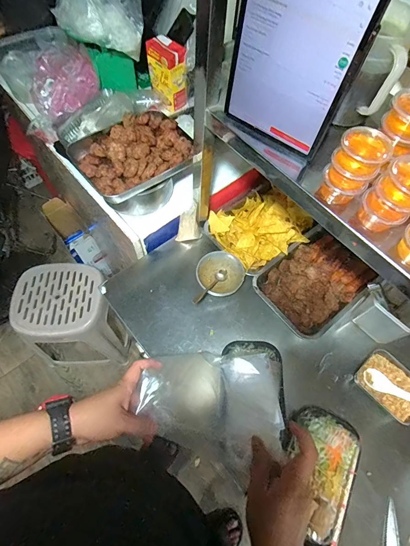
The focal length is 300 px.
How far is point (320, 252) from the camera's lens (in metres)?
0.804

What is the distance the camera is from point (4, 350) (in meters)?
1.442

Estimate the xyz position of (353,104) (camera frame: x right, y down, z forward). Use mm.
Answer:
(234, -265, 480)

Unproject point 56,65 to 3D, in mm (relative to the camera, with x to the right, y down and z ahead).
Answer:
(-398, -558, 818)

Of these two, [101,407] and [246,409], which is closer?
[101,407]

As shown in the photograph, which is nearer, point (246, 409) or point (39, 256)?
point (246, 409)

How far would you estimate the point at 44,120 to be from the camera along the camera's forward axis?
2.853 feet

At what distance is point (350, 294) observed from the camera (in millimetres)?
737

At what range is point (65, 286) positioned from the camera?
1.148 meters

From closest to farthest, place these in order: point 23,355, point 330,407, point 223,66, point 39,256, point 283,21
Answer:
point 283,21 < point 223,66 < point 330,407 < point 23,355 < point 39,256

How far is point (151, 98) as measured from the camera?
0.918m

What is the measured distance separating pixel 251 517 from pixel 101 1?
1062mm

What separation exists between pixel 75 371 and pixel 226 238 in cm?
108.7

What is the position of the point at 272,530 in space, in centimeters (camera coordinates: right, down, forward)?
(7.9, 29.9, 35.4)

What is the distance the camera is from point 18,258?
1.657 meters

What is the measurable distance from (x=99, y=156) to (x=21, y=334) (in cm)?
74.6

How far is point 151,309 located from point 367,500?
60.1cm

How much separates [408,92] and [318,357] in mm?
539

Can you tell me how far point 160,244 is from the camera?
0.818 meters

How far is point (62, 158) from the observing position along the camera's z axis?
0.841 metres

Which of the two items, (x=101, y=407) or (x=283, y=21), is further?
(x=101, y=407)

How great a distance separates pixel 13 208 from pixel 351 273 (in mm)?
1925

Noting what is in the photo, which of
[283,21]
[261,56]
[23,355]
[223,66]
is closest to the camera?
[283,21]
